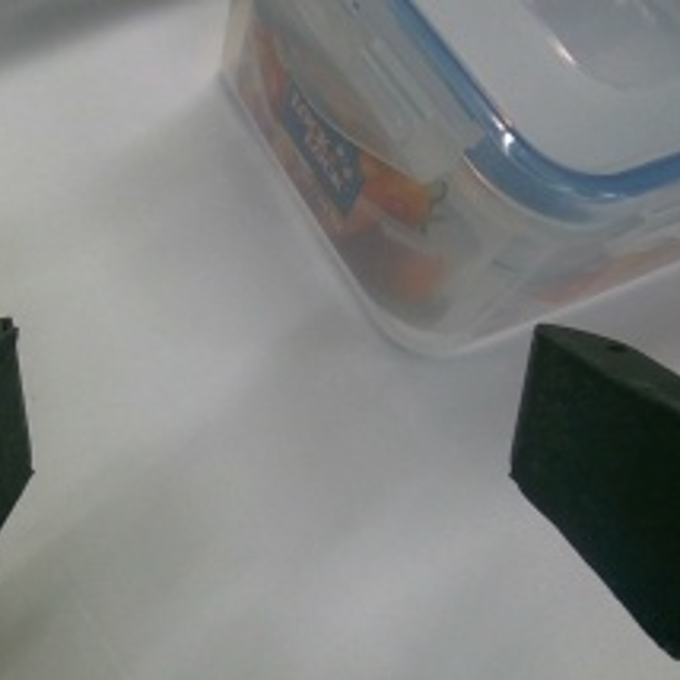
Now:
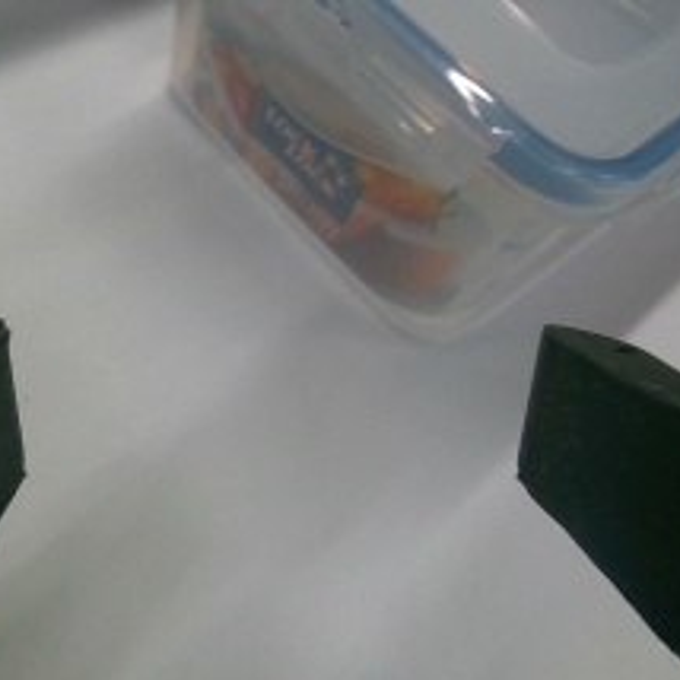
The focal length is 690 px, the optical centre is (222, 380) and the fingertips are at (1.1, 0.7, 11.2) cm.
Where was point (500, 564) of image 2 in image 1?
[499, 574]
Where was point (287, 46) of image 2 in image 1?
[307, 27]
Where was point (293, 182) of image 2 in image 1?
[307, 172]
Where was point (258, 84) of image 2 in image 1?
[287, 68]
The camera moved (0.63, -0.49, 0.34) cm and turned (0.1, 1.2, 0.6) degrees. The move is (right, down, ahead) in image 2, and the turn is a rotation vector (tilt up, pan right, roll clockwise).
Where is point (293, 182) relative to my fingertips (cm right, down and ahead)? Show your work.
Same point in image 1: (307, 172)
Lens distortion: small
Corrected for the turn = (307, 172) rotated by (-0.1, -1.2, -0.6) degrees = (290, 173)
Parallax in y = 173 - 182 = -9 px, too small to triangulate
Depth by eye ≈ 17.7 cm
Right of the camera = (x - centre x) · depth / focal length = (293 - 222) · 17.7 / 690 = 1.8 cm
Down from the camera = (y - centre y) · depth / focal length = (182 - 380) · 17.7 / 690 = -5.1 cm
From the fingertips = (right, down, depth) - fingertips = (1.8, -5.1, 17.7) - (1.1, 0.7, 11.2) = (0.7, -5.8, 6.5) cm
Would closing now pinch that exact spot? no
